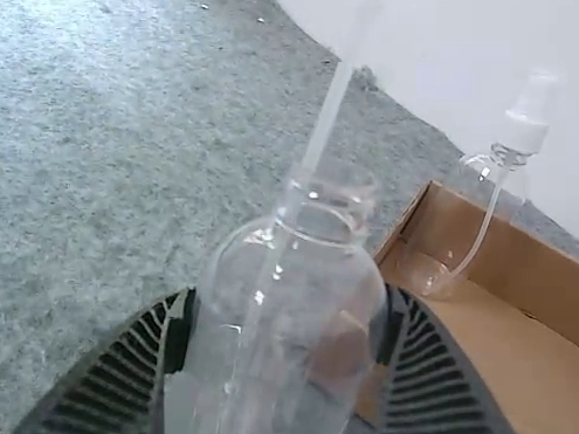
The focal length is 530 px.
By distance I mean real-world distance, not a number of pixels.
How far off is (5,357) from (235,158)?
19.6 cm

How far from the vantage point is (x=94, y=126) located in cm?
34.7

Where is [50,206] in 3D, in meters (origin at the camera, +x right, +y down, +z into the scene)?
(-0.132, -0.006, 0.289)

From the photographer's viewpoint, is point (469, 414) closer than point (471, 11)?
Yes

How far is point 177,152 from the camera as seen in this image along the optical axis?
1.161ft

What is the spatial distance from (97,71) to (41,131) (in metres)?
0.088

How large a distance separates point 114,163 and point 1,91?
0.101 m

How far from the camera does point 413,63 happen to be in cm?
55.9

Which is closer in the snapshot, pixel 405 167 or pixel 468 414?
pixel 468 414

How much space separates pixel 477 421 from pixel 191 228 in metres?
0.237

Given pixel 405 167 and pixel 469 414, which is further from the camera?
pixel 405 167

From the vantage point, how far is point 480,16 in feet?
1.630

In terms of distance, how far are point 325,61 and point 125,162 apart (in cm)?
28.1

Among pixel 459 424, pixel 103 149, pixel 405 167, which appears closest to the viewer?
pixel 459 424

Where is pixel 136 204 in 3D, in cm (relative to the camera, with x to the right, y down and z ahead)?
(-9.0, -0.7, 30.7)

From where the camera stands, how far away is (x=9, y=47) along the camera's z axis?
1.278 ft

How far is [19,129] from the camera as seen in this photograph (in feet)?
1.067

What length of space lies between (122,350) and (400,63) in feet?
1.726

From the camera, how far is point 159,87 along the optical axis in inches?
16.07

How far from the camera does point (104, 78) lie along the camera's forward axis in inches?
15.41

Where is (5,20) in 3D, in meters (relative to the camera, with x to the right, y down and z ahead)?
(-0.232, -0.160, 0.417)

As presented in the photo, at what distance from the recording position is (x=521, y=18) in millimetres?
472

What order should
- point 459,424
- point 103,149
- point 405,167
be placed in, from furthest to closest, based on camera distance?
point 405,167
point 103,149
point 459,424
